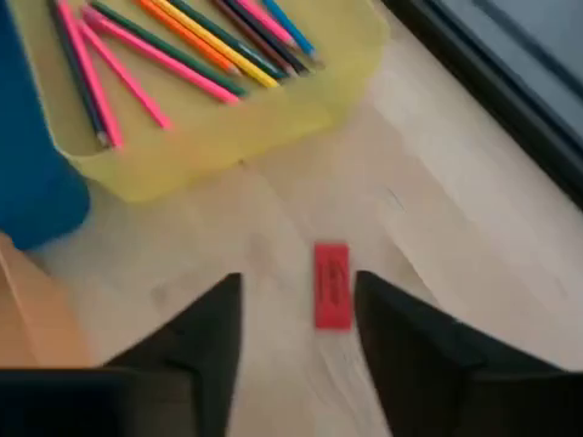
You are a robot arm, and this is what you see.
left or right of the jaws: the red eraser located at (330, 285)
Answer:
I'm going with right.
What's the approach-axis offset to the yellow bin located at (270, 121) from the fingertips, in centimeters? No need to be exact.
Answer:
15cm.
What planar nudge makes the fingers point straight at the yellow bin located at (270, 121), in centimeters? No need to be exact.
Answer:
Roughly 0cm left and 3cm up.
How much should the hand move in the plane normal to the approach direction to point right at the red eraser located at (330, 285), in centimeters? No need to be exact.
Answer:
It's 3cm right and 6cm down.
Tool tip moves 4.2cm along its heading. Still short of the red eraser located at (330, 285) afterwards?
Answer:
yep
